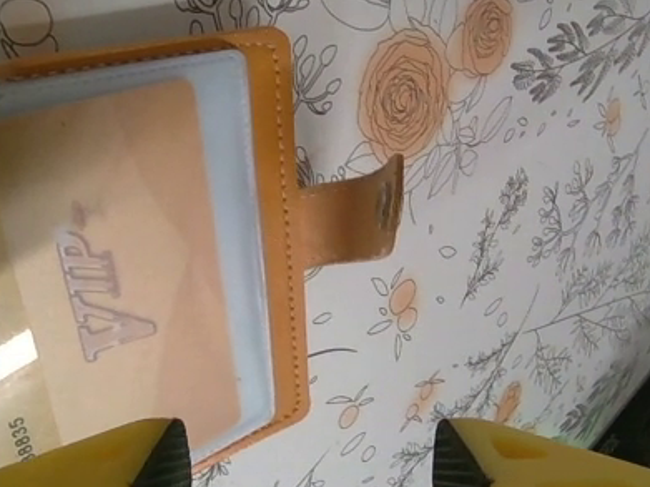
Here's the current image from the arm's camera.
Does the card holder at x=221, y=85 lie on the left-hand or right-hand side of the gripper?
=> left
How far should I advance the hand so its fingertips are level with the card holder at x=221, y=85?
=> roughly 6.2 centimeters
